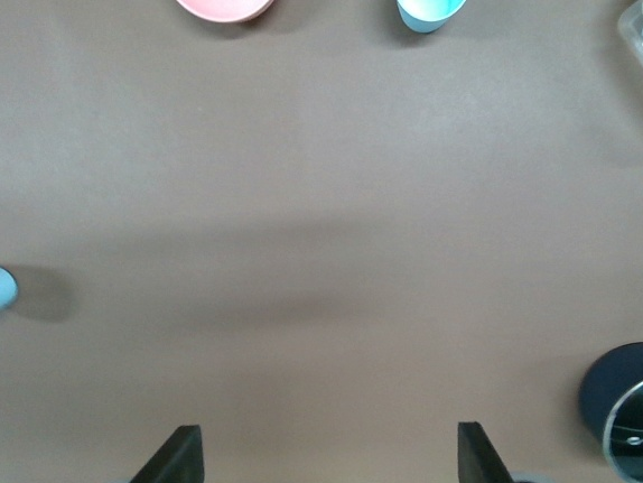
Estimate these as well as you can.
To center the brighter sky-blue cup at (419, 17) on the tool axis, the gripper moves 73 mm to the right and 283 mm up.
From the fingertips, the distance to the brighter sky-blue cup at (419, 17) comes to 423 mm.
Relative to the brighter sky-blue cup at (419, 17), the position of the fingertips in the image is lower.
